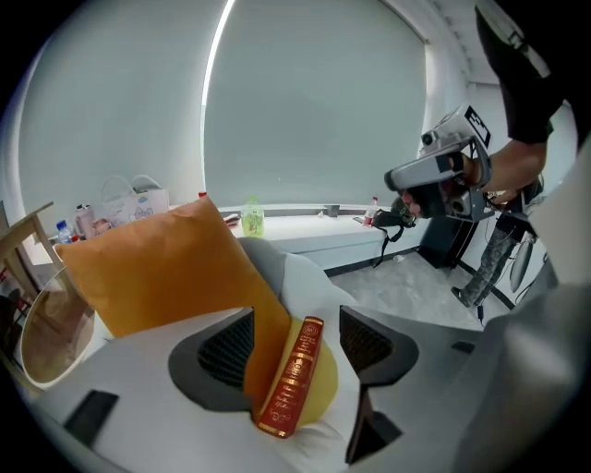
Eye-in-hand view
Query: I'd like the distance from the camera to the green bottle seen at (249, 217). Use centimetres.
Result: Around 59.3 centimetres.
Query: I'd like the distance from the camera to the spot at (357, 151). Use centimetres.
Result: Around 80.4 centimetres.
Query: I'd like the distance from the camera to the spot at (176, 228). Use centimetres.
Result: Around 23.5 centimetres.
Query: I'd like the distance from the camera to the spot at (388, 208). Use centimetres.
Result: Around 119.0 centimetres.
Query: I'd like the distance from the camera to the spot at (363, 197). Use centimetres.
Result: Around 101.1 centimetres.
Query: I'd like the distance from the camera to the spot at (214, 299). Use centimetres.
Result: Around 24.0 centimetres.
